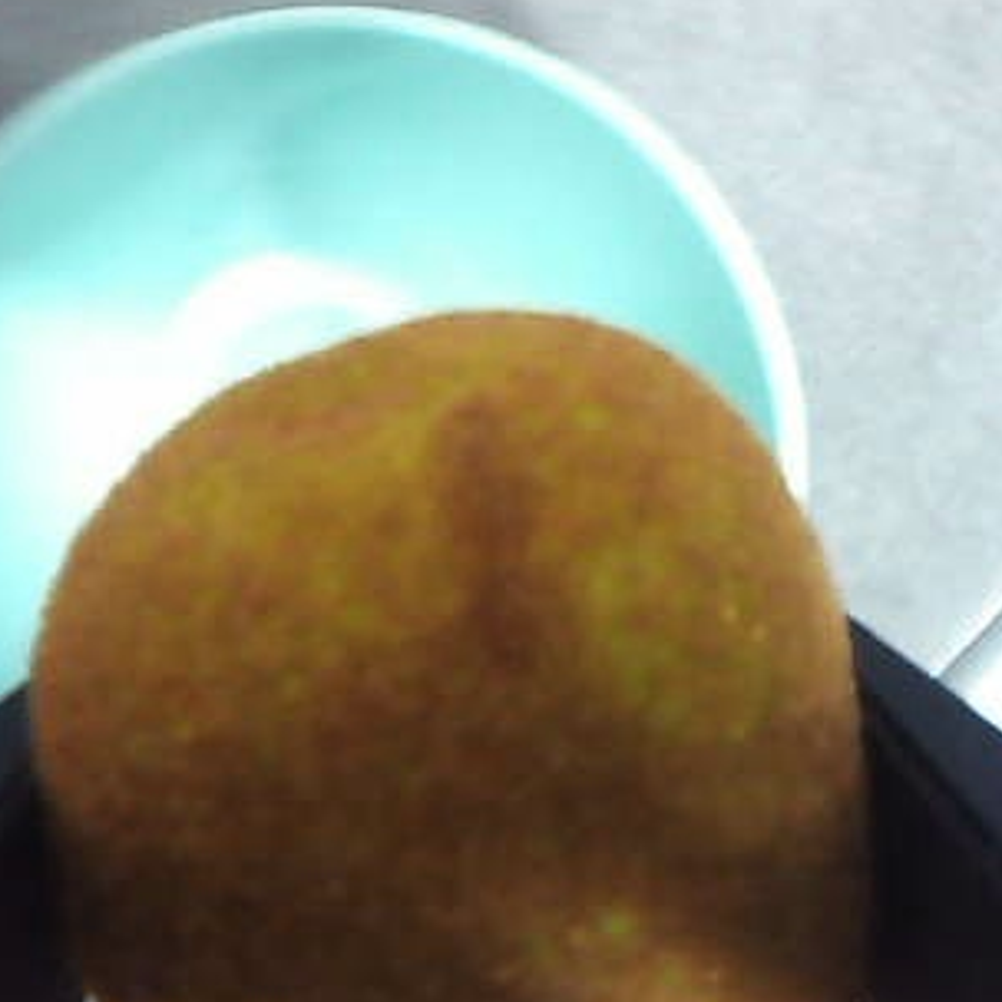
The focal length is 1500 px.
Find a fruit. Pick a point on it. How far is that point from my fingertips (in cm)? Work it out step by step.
Where the fingertips would meet: at (489, 659), depth ≈ 12.3 cm
Fruit: at (448, 758), depth ≈ 8.2 cm
Forward = object depth - fingertip depth = 8.2 - 12.3 = -4.1 cm
Right of the fingertips ≈ -0.3 cm
Down from the fingertips ≈ -0.5 cm
Straight-line distance = √(forward² + right² + down²) = √((-4.1)² + (-0.3)² + (-0.5)²) = 4.1 cm
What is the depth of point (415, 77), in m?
0.206
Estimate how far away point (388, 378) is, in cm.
9.7
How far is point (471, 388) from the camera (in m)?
0.095
